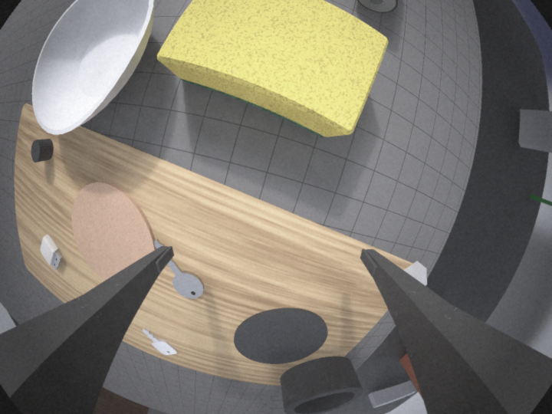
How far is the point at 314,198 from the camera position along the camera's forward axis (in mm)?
135

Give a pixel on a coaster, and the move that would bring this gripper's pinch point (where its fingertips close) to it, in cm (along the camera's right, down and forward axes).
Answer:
(280, 335), offset (1.0, 9.6, 6.7)

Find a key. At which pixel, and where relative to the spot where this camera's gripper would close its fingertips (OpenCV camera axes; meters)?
(184, 279), offset (-0.065, 0.032, 0.041)

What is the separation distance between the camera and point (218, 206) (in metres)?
0.129

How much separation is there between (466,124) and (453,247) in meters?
1.458

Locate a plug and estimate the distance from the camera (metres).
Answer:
[52,251], 0.113 metres

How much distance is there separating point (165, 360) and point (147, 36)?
31.4 cm

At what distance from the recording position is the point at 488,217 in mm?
1035

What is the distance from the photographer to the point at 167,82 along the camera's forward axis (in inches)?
4.05

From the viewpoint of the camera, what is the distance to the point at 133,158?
113 millimetres

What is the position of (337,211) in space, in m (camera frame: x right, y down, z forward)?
(0.043, 0.003, 0.139)

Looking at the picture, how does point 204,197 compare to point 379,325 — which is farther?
point 379,325

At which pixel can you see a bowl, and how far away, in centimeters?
(100, 68), 8.5 centimeters

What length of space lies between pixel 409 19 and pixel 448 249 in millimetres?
1513

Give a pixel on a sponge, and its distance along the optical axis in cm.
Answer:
(280,58), 7.3 cm

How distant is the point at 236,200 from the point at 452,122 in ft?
0.665

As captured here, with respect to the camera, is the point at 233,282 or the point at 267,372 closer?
the point at 233,282

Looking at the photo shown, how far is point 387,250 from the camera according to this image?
15.4cm

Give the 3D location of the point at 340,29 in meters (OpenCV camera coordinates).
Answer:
(0.031, -0.086, 0.069)

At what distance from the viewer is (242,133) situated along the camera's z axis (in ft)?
0.389

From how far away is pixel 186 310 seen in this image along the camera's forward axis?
0.152 m
